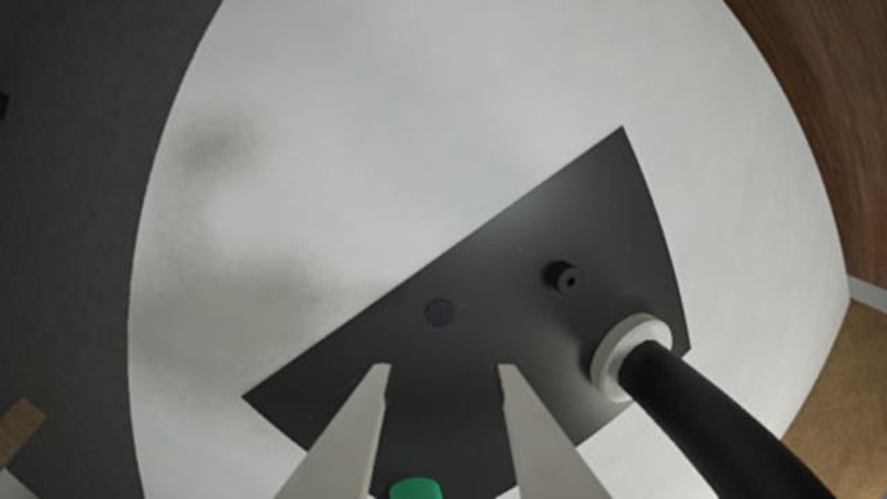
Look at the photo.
- How much do the fingers need to go left or right to get in line with pixel (157, 460)? Answer in a sentence.
- For the fingers to line up with pixel (157, 460), the hand should shift 30.5 centimeters left.
- From where this photo was taken, how far away is pixel (300, 351)? Answer in a sentence.
- Pixel (300, 351) lies at roughly 22.8 centimeters from the camera.
- Along the gripper's pointing direction, would pixel (580, 442) lie beyond a 20 centimeters advance? Return a boolean.
- False
- How much should the hand move in the plane normal to the approach direction to point right at pixel (580, 442)? Answer in a sentence.
- Getting the TCP in line with pixel (580, 442) takes 14.7 centimeters right and 20.6 centimeters down.
- Quick one: in the hand's frame, is pixel (157, 460) up or down from the tool line, and how far? Answer in a sentence.
- In the tool frame, pixel (157, 460)'s up/down displacement from the approach line is 19.4 centimeters down.
- Can you see if pixel (300, 351) is left of the fingertips? Return a boolean.
- True
- How deep is pixel (157, 460) relative to the fingertips, in the gripper's pointing direction? Answer in a sentence.
- In the gripper's forward direction, the gap from the tips to pixel (157, 460) measures 3.2 centimeters.
